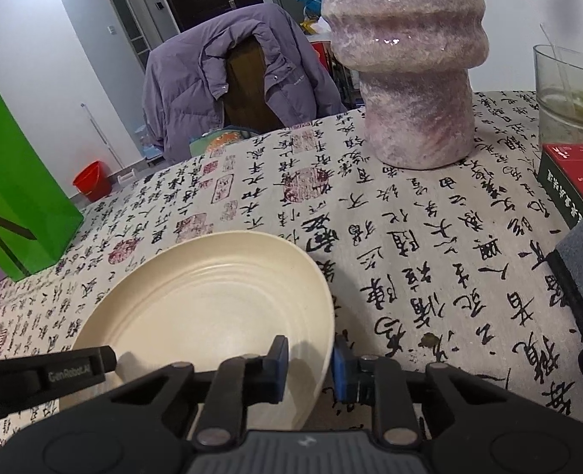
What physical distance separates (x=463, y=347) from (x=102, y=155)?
3.081m

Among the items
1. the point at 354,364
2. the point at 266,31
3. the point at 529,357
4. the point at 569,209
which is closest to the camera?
the point at 354,364

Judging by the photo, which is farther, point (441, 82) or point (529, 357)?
point (441, 82)

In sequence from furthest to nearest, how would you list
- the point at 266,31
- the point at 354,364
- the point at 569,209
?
the point at 266,31, the point at 569,209, the point at 354,364

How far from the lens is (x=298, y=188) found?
30.3 centimetres

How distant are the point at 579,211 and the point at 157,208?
42.8 centimetres

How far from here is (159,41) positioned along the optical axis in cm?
318.3

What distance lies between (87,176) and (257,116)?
2294mm

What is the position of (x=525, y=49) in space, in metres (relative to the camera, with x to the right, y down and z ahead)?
(0.440, -0.384, 0.411)

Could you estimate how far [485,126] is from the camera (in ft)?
0.962

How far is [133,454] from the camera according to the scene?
43 mm

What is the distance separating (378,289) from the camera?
0.641 ft

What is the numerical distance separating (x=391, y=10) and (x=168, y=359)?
0.275 m

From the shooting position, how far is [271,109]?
873mm

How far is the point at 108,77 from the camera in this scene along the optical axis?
2167mm

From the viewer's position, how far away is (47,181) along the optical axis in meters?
0.385

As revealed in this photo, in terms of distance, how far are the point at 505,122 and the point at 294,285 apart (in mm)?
317

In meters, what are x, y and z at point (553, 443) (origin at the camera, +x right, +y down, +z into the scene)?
(0.052, 0.039, 0.036)

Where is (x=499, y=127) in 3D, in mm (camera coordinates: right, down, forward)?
(229, -130, 287)

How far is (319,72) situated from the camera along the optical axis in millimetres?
867

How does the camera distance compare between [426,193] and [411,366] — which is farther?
[426,193]

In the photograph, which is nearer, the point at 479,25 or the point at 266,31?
the point at 479,25

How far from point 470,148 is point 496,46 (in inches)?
20.24
